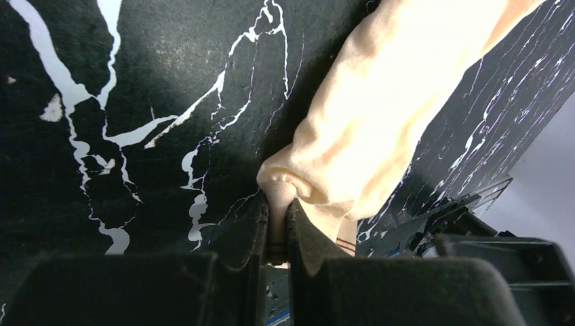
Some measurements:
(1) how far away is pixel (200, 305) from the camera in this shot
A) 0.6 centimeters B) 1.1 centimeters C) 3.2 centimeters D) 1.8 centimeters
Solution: C
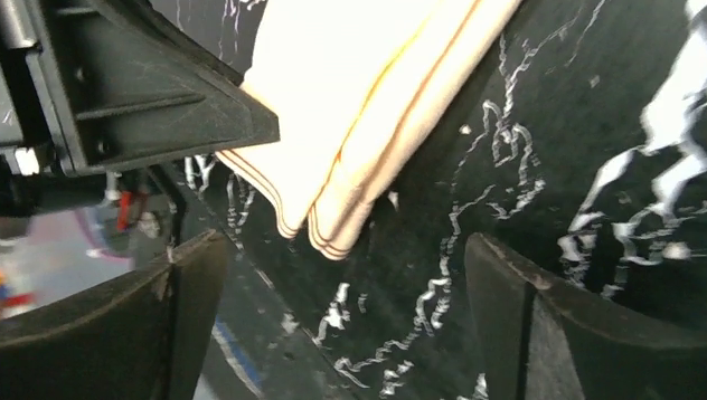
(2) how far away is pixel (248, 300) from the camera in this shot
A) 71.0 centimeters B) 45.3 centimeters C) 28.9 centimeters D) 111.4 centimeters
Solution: C
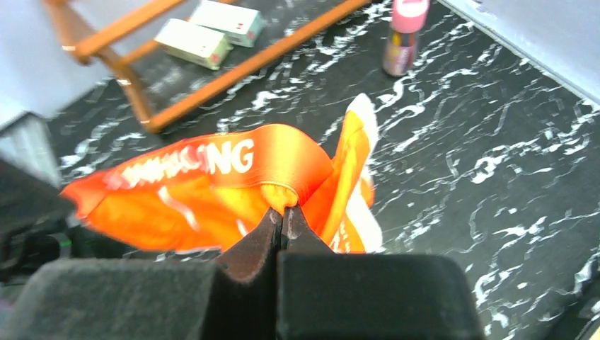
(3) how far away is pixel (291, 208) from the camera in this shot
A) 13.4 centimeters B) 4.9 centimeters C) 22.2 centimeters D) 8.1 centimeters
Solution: A
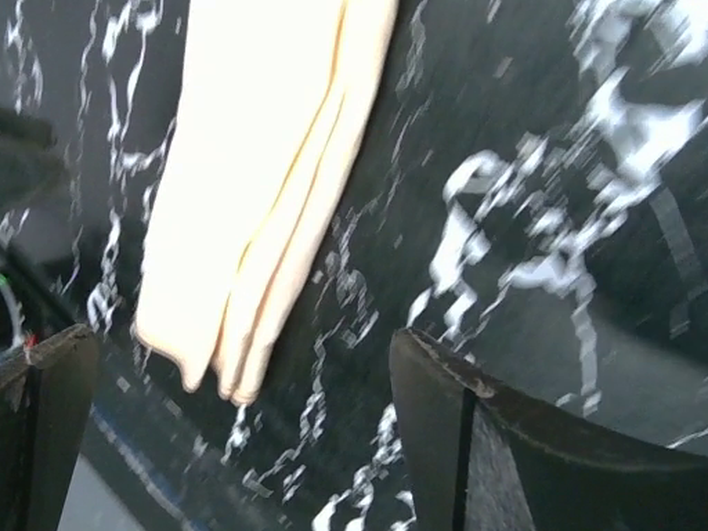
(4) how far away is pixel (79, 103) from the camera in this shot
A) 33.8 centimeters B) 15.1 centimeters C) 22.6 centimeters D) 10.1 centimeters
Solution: A
